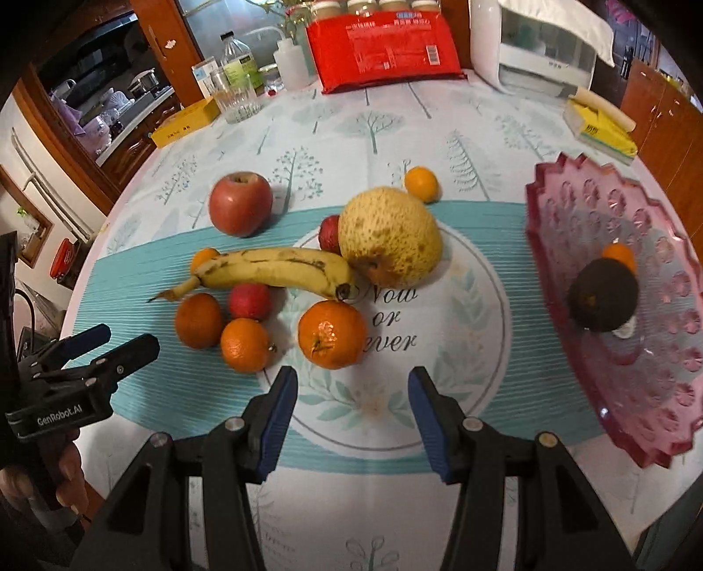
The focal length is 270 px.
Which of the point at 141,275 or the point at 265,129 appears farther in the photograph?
the point at 265,129

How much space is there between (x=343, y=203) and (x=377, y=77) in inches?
12.96

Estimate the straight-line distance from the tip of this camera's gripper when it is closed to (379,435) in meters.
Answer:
0.063

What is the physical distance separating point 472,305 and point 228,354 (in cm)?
17.9

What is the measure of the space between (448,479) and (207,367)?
0.204 meters

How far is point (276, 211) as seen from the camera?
10.31 inches

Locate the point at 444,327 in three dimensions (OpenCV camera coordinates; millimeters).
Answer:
(66, 18, 186)

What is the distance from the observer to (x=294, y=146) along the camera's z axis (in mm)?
315

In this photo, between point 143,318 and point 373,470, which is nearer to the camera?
point 373,470

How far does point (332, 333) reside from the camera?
15.7cm

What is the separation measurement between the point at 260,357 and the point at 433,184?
0.666 feet

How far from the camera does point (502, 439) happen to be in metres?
0.067

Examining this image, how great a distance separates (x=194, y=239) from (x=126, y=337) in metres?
0.145

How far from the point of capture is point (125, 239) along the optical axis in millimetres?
312

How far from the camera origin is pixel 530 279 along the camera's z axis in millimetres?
189

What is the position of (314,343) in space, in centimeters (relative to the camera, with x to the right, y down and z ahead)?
(-2.3, 2.5, 15.9)

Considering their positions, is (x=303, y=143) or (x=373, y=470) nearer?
(x=373, y=470)

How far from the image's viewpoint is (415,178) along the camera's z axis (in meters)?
0.219

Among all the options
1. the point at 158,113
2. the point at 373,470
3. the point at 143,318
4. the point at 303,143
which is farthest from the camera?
the point at 158,113

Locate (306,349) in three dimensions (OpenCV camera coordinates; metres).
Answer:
(-0.029, 0.030, 0.163)

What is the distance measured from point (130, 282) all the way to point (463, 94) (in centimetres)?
60.7

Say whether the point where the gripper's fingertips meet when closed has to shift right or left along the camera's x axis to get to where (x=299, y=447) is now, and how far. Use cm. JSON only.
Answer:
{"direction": "left", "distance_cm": 3.8}

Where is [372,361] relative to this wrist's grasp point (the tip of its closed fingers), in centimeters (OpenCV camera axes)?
(1.3, 0.5, 5.4)

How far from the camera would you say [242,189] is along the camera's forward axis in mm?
211

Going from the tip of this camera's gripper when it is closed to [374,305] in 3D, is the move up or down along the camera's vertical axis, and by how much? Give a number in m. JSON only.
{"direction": "up", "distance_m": 0.034}

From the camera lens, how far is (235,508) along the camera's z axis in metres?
0.044

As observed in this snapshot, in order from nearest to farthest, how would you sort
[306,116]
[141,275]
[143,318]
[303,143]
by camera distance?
[143,318] < [141,275] < [303,143] < [306,116]
